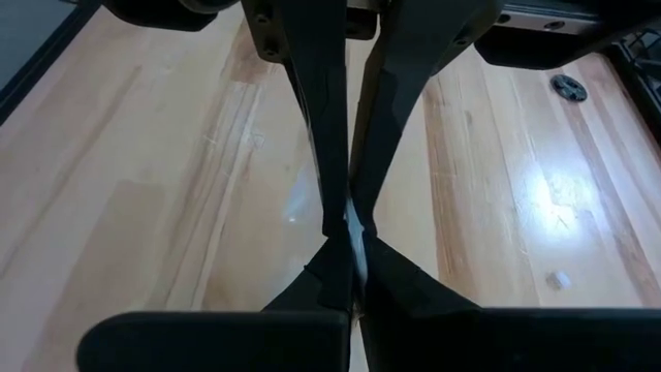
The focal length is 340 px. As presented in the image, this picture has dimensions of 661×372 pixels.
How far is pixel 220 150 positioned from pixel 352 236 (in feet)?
0.800

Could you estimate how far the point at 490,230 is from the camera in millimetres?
319

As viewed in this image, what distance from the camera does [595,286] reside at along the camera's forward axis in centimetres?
30.8

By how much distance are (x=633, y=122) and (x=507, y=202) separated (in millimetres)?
284

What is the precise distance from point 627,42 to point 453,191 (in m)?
0.471

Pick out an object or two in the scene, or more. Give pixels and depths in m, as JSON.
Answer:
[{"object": "wrapper", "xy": [354, 237], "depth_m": 0.095}]

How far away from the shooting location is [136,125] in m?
0.306

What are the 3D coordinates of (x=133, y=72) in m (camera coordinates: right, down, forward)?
(-0.199, -0.112, 0.339)

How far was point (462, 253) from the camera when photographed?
300mm

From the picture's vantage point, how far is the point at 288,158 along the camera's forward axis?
1.047 feet

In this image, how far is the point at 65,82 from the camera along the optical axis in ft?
1.038

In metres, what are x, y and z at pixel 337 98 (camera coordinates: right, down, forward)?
(0.002, -0.024, 0.096)

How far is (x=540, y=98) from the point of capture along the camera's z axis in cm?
44.6

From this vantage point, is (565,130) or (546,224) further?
(565,130)

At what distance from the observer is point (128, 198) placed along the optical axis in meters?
0.269

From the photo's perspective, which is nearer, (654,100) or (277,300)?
(277,300)

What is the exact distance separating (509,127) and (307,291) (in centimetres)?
41.5

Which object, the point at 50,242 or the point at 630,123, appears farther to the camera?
the point at 630,123
